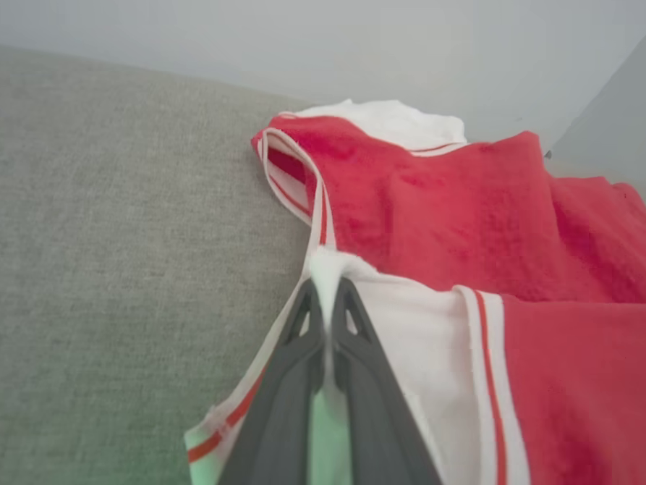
> Which one's nearer, the point at (2, 311) or the point at (351, 194)? Reply in plain English.
Between the point at (351, 194) and the point at (2, 311), the nearer to the camera turns out to be the point at (2, 311).
> Which object, the point at (82, 133) or the point at (68, 21), has more distance to the camera? Reply in plain English.
Of the point at (82, 133) and the point at (68, 21), the one with the larger depth is the point at (68, 21).
> Which is the more faraway one, the point at (77, 119) or the point at (86, 183)? Reply in plain English.
Depth comparison of the point at (77, 119) and the point at (86, 183): the farther is the point at (77, 119).
> Guess how far the point at (84, 196) is from the lens. (in meters) Reply in plain English.
The depth of the point at (84, 196) is 0.161 m.
> what's the real distance the point at (2, 311) to the point at (84, 196)
(in meters) Reply in plain English.
The segment joining the point at (2, 311) and the point at (84, 196) has a length of 0.060 m.
> If you measured straight from the point at (351, 194) to the point at (86, 183) with a ruler, what would you get (meters)? Reply in plain English.
In the real scene, the point at (351, 194) and the point at (86, 183) are separated by 0.130 m, point to point.
